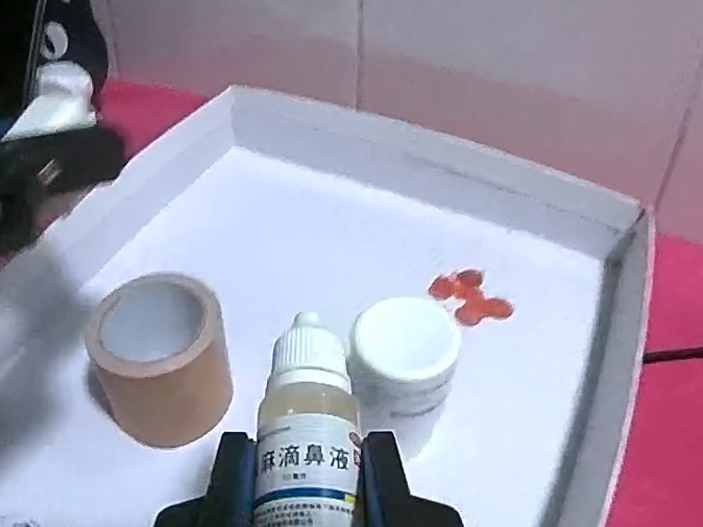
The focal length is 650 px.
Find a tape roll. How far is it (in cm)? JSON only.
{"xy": [162, 356], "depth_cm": 22.4}
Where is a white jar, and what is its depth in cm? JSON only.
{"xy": [407, 361], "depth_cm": 20.1}
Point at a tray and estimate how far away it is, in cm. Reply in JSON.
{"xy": [621, 309], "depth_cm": 27.3}
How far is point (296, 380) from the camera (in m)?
0.12
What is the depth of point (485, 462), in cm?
23.9
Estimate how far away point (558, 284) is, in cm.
30.7
